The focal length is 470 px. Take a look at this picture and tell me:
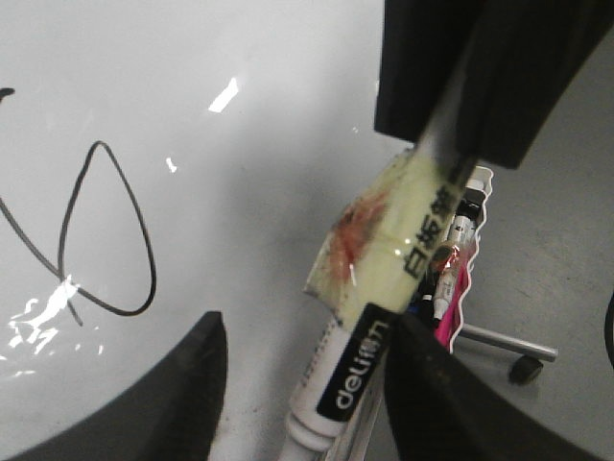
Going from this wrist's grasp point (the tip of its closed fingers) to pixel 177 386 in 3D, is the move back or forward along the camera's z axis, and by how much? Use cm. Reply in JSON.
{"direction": "back", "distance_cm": 3.8}

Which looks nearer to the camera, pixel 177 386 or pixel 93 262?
pixel 177 386

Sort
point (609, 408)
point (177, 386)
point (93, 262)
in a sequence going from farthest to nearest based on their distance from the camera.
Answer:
1. point (609, 408)
2. point (93, 262)
3. point (177, 386)

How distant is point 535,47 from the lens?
0.093m

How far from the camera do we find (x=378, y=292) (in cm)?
10.7

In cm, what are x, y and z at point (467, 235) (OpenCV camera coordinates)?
(16.3, 2.5, 48.3)

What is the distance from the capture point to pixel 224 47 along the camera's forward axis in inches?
8.90

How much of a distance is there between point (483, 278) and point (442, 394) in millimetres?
1309

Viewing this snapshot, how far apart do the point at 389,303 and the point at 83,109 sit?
0.476ft

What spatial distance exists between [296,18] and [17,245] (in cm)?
18.2

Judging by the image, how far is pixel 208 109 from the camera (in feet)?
0.692

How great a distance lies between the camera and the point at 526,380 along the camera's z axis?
110.3 cm

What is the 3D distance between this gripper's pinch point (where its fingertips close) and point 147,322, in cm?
8.4

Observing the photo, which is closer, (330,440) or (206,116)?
(330,440)

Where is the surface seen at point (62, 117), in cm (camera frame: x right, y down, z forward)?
(-9.3, -3.5, 18.1)

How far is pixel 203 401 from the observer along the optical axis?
90 millimetres

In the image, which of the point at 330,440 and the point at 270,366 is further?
the point at 270,366

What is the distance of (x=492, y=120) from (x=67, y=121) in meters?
0.155

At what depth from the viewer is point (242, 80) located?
0.228 m

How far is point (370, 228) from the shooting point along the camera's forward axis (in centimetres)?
11.1

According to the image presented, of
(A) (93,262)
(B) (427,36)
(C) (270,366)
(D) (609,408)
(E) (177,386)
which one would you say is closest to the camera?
(E) (177,386)

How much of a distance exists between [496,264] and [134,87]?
1.287m

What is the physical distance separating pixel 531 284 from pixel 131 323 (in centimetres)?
129.6

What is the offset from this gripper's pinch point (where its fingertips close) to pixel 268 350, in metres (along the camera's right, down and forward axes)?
(-0.016, 0.026, 0.084)

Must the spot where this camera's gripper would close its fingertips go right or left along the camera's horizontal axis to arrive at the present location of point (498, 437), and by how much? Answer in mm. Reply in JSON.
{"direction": "right", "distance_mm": 27}

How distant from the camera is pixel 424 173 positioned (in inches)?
4.24

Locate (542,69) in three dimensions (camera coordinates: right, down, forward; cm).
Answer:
(4.6, -2.8, 9.4)
